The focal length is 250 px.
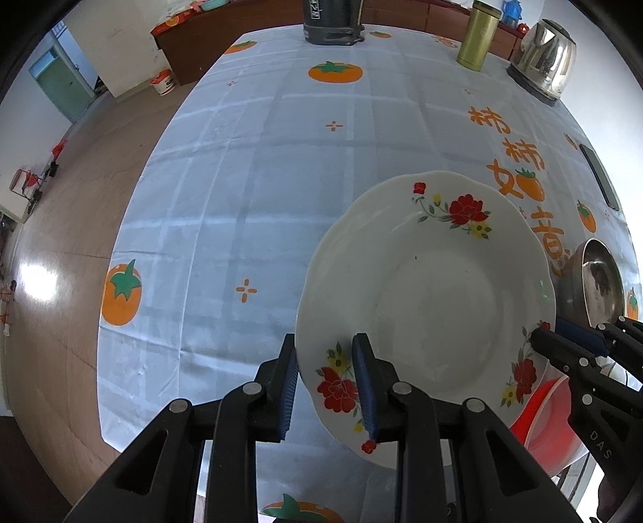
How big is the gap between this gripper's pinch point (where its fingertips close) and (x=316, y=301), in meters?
0.029

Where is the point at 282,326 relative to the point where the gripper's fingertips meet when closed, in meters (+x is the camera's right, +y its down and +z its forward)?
(-0.035, 0.007, 0.074)

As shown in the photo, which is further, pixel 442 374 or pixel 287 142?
pixel 287 142

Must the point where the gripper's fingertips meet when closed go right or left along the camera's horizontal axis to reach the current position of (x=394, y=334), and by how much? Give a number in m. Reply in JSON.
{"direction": "right", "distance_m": 0.041}

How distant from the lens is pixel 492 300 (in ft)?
0.449

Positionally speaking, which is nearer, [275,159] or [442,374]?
[442,374]

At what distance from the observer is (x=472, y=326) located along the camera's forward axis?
136 millimetres

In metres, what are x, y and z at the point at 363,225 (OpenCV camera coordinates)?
(0.020, -0.026, 0.121)

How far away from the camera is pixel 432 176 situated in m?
0.121

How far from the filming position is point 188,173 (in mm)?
262

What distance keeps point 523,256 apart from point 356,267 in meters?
0.115

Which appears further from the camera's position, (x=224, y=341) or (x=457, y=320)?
(x=224, y=341)

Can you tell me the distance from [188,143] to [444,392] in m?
0.409

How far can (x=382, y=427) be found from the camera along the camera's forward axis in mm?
64

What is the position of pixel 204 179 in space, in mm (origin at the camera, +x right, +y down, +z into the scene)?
(-143, -117, 255)

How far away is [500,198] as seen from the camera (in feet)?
0.389

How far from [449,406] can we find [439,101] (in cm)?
39.6

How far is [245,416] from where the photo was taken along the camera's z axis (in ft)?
0.206

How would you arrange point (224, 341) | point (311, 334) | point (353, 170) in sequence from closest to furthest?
point (311, 334) < point (224, 341) < point (353, 170)

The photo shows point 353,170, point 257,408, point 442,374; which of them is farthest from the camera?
point 353,170

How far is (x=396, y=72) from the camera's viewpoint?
11.84 inches

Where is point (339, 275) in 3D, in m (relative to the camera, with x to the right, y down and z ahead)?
(0.007, -0.001, 0.120)

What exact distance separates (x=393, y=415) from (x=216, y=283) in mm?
198

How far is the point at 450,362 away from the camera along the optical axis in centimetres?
13.3

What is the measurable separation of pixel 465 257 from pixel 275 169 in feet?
0.685

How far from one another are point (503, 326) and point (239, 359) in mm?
211

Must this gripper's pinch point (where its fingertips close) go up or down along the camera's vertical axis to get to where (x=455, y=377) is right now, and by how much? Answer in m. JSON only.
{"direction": "down", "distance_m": 0.029}
